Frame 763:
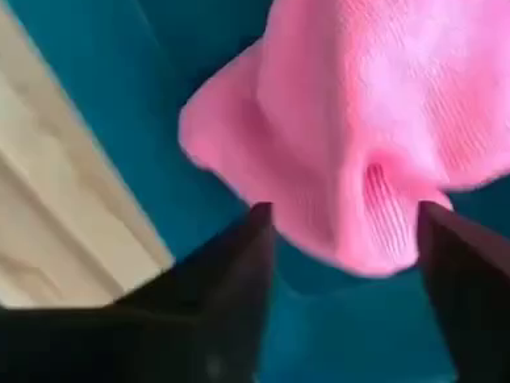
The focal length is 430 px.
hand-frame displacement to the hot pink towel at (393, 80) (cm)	1.6 right; 2.8 up; 3.6 forward
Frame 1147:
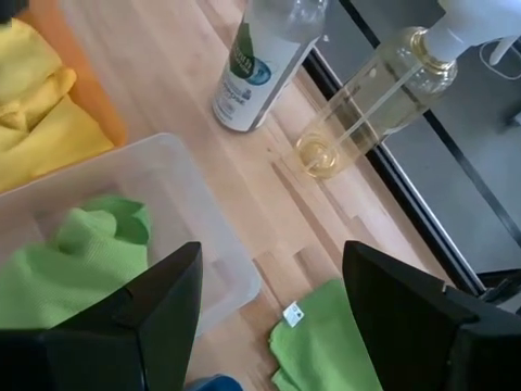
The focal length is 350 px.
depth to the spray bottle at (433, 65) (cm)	28.8
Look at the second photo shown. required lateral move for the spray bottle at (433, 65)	right
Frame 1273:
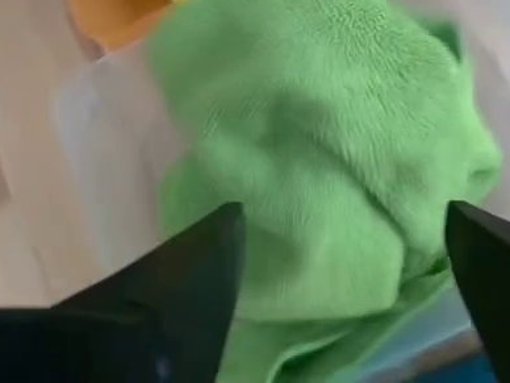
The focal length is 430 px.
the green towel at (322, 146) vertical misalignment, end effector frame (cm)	0.4 up
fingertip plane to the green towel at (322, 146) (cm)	4.3
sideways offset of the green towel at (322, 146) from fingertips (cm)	0.6 left
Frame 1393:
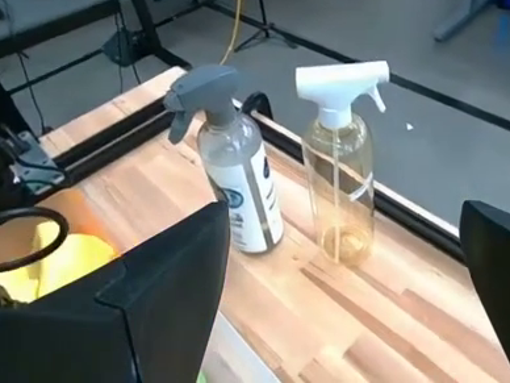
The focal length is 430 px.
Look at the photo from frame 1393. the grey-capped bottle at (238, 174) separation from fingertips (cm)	37.1
